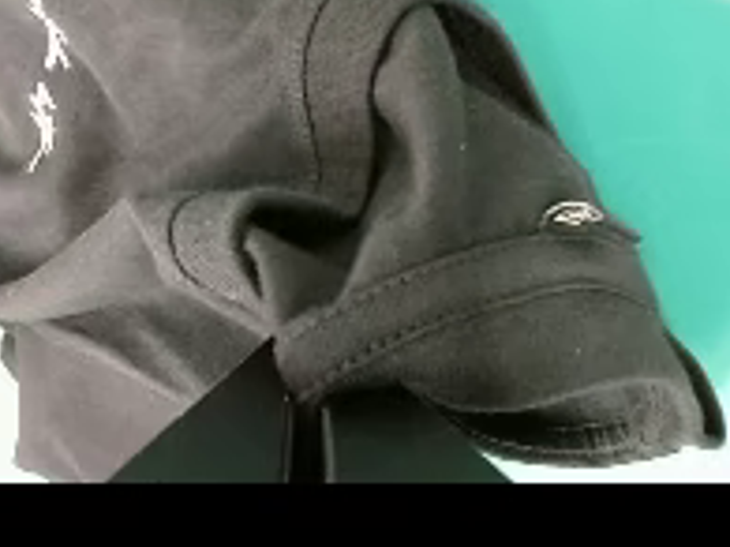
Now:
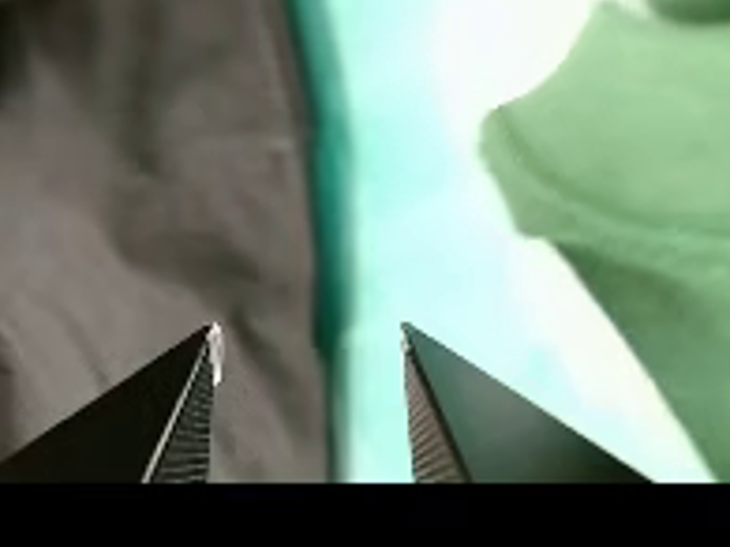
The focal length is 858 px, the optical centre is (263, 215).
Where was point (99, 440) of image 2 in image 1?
on the gripper
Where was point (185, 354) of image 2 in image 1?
on the gripper
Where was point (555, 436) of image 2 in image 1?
on the gripper
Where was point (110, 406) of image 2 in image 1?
on the gripper
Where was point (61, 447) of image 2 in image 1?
on the gripper
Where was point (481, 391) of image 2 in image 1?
on the gripper
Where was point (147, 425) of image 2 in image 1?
on the gripper
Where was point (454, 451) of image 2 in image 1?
on the gripper
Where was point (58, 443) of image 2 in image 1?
on the gripper
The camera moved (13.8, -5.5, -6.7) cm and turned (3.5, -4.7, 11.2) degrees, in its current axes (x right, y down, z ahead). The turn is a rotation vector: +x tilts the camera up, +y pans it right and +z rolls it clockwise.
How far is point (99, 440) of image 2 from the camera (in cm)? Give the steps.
Match in image 1: it moves with the camera, so can't triangulate
Depth by eye ~ 11.6 cm
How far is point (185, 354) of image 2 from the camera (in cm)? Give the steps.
Match in image 1: it moves with the camera, so can't triangulate
Depth by eye ~ 14.9 cm
